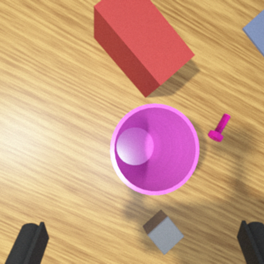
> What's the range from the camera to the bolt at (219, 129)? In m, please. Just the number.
0.314
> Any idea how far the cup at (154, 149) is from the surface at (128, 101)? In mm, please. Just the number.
67
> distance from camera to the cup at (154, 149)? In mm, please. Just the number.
304
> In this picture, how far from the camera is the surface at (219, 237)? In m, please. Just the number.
0.322
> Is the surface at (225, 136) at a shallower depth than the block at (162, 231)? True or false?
False
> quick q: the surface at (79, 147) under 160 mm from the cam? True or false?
False
